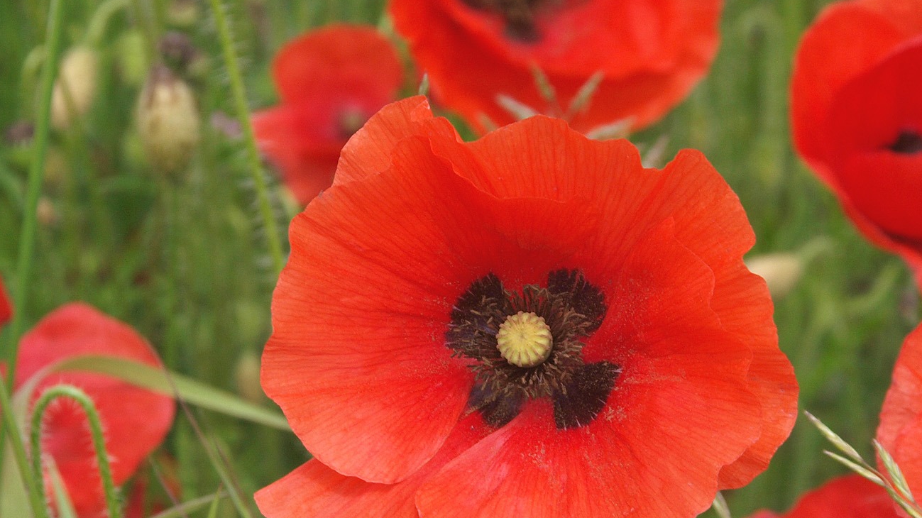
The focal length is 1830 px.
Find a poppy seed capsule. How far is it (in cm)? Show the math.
Pixel: (167, 120)
Opposite edges: (162, 67), (172, 172)
Size in pixels = sqrt((172 - 162)**2 + (172 - 67)**2) = 105 px
Real size ~ 2.0 cm
Distance from the camera = focal length * real size / size in pixels = 1830 * 2.0 / 105 = 34.9 cm
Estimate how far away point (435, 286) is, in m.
0.251
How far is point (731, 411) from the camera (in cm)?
22.7
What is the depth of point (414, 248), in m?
0.244
